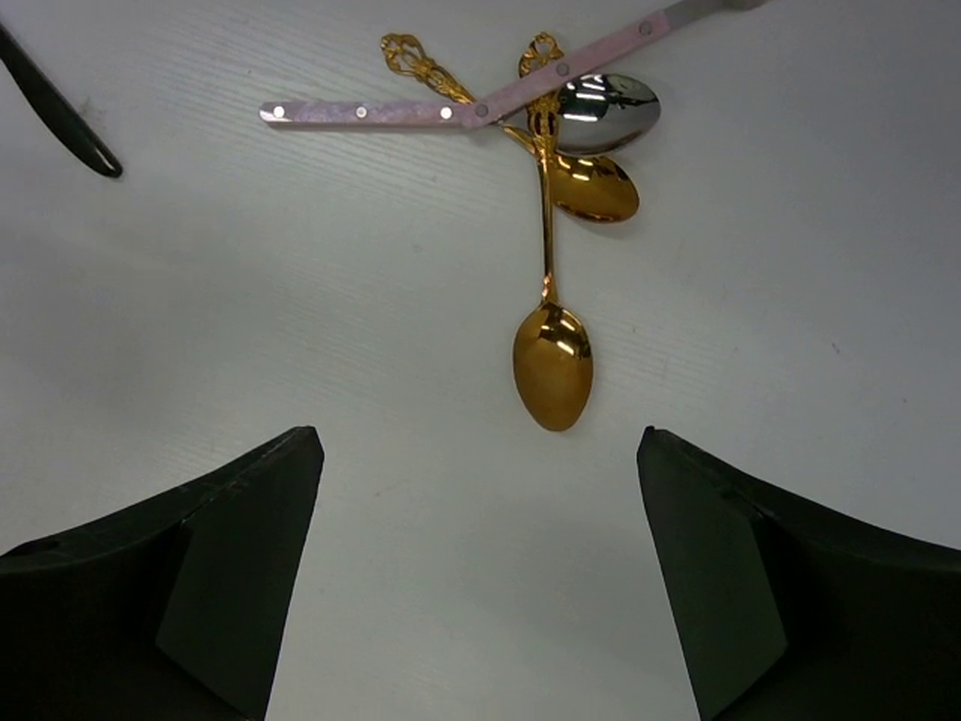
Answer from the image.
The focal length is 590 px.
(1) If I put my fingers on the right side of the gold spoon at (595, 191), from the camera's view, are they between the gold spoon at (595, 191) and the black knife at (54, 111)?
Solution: no
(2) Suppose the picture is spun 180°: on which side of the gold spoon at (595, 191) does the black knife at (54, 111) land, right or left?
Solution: right
